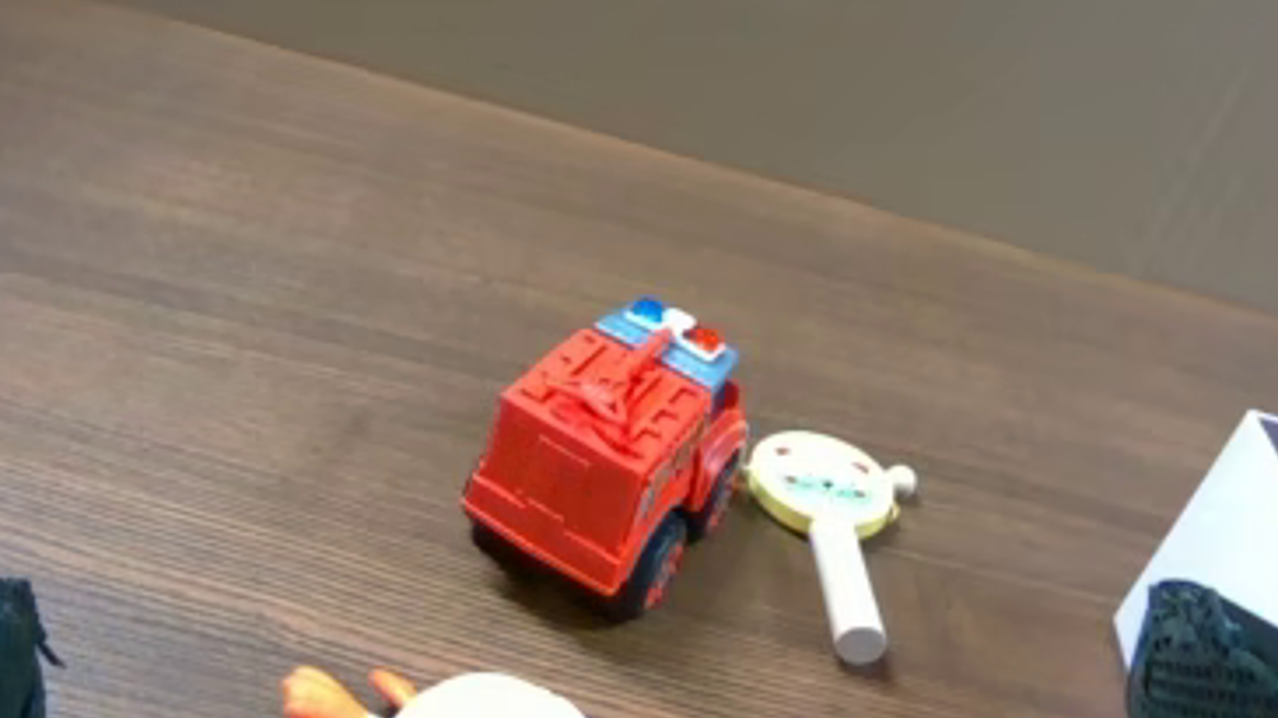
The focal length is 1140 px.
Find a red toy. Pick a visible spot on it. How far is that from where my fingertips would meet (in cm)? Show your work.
Where the fingertips would meet: at (584, 636), depth ~ 9.5 cm
Red toy: at (617, 436), depth ~ 29.8 cm
Forward = object depth - fingertip depth = 29.8 - 9.5 = 20.3 cm
Right of the fingertips ~ 0.7 cm
Down from the fingertips ~ 1.9 cm
Distance = sqrt(forward**2 + right**2 + down**2) = sqrt(20.3**2 + 0.7**2 + 1.9**2) = 20.4 cm
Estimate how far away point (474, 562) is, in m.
0.337
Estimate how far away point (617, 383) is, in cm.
31.5
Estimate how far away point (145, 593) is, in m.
0.300
